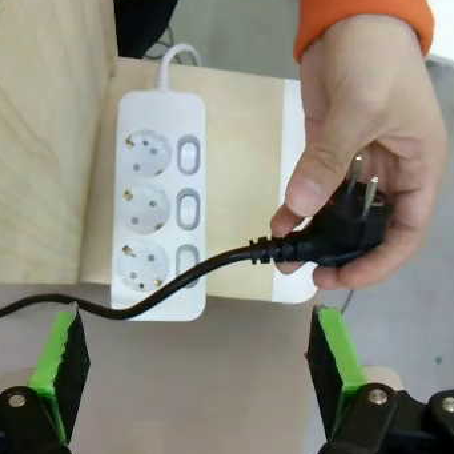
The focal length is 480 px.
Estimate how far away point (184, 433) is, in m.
0.406
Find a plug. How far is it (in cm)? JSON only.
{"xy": [350, 224], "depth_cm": 21.5}
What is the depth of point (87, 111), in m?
0.325
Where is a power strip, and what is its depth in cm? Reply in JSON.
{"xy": [161, 136], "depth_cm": 36.6}
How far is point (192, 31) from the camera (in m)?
1.424
